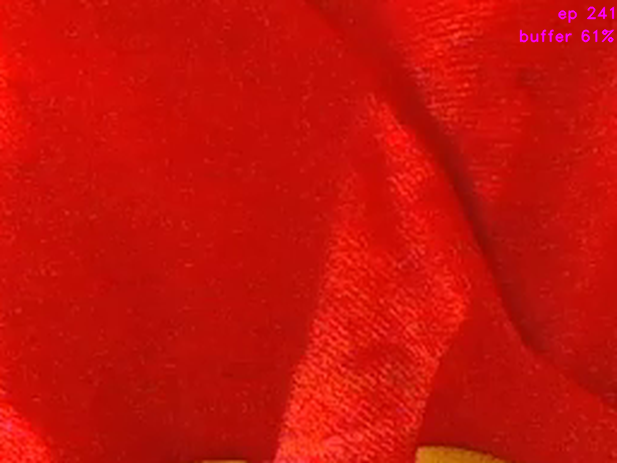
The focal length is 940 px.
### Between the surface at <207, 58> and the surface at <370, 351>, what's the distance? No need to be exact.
Approx. 31 mm

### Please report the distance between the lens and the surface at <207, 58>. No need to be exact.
Approx. 83 mm

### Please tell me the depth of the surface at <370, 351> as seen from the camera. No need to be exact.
Approx. 89 mm

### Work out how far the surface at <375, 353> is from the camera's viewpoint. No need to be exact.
Approx. 89 mm

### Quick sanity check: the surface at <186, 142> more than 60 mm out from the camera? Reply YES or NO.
YES

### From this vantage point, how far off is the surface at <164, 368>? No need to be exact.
Approx. 89 mm

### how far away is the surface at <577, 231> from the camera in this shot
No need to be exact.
Approx. 89 mm

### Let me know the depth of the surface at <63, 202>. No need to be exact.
Approx. 86 mm

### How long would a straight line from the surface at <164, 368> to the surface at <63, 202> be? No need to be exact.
Approx. 18 mm

